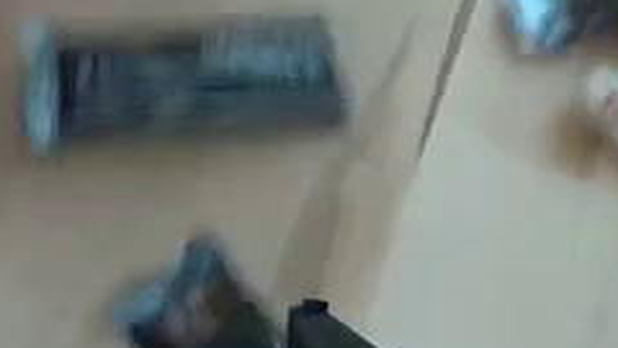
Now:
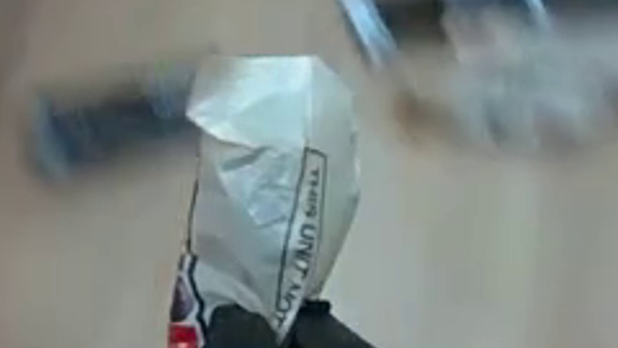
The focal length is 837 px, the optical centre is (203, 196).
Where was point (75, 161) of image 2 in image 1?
[76, 134]
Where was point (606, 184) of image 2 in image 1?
out of view
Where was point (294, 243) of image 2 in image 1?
moved
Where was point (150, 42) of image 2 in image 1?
out of view
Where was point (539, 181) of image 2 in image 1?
out of view
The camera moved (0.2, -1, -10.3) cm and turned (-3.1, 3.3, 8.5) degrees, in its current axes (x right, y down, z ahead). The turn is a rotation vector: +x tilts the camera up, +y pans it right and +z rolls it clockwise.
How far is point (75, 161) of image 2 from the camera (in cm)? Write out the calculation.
In image 1: (76, 134)
Lens distortion: small
Corrected for the turn = (76, 134) rotated by (3.1, -3.3, -8.5) degrees = (14, 111)
Shift in x = 14 - 75 = -61 px
Pixels from centre = 14 - 203 = -189 px
Depth = (focal length * move right - pixels from centre * move ahead) / shift = (837 * 0.2 - (-189) * (-10.3)) / (-61) = (167.4 - 1946.7) / (-61) = -1779.3 / (-61) = 29.2 cm
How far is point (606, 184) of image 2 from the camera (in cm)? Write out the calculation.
In image 1: out of view, so can't triangulate
Depth by eye ~ 32.5 cm
